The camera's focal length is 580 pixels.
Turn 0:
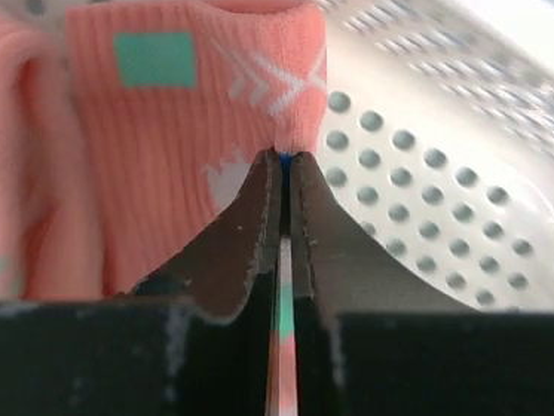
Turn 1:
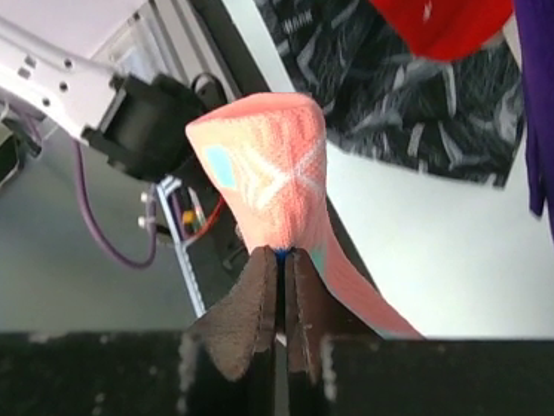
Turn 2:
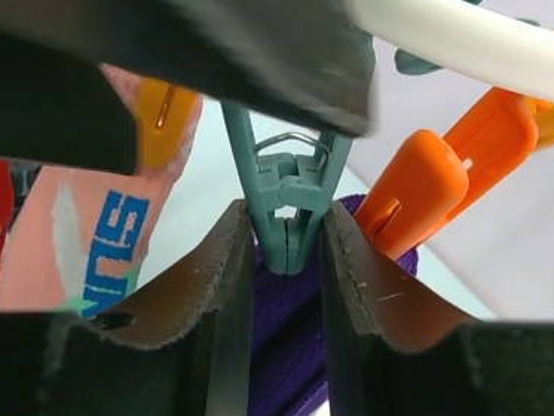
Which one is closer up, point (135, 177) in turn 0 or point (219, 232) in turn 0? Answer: point (219, 232) in turn 0
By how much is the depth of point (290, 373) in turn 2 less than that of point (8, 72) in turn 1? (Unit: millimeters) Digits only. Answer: 233
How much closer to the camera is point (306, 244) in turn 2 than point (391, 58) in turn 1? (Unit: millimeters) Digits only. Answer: 311
